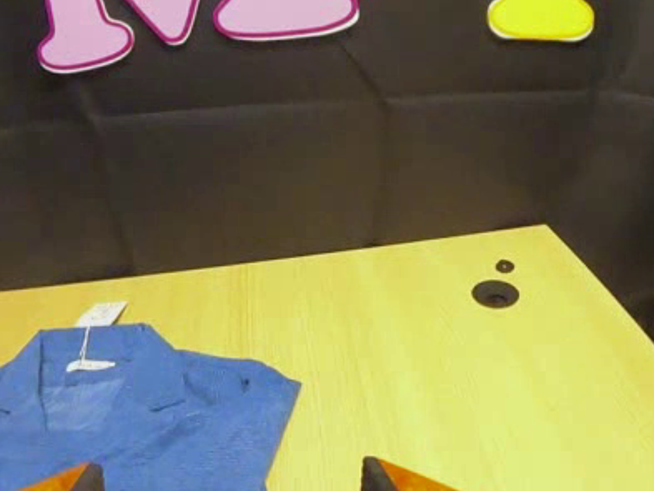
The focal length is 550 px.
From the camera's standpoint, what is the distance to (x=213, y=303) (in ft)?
2.07

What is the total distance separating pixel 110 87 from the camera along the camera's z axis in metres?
0.54

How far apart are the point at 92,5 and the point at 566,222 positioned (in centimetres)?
69.8

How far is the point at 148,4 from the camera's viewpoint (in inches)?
19.08

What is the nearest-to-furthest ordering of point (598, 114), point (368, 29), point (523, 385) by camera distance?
point (523, 385), point (368, 29), point (598, 114)

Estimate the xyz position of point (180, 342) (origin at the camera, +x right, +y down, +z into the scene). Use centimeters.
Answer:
(-16.1, 12.3, 56.7)

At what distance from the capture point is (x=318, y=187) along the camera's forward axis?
2.155 feet

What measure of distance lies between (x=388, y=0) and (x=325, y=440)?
1.633 feet

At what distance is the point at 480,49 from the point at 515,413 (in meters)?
0.44

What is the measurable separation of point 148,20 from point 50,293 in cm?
44.7

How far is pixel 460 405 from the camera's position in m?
0.45

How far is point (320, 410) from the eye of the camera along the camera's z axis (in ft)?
1.52

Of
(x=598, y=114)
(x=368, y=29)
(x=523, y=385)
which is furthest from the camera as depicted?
(x=598, y=114)

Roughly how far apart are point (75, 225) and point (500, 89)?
1.891 ft

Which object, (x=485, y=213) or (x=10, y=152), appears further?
(x=485, y=213)

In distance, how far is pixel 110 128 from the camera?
22.43 inches

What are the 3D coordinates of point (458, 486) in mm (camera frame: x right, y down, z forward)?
(112, 210, 371)

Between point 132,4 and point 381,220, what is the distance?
429 mm

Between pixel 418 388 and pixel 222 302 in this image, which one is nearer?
pixel 418 388

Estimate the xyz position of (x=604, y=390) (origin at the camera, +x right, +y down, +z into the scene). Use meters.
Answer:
(0.273, 0.149, 0.443)

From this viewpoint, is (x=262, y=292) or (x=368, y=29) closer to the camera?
(x=368, y=29)

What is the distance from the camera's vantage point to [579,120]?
638mm

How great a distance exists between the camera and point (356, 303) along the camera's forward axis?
61.2 centimetres
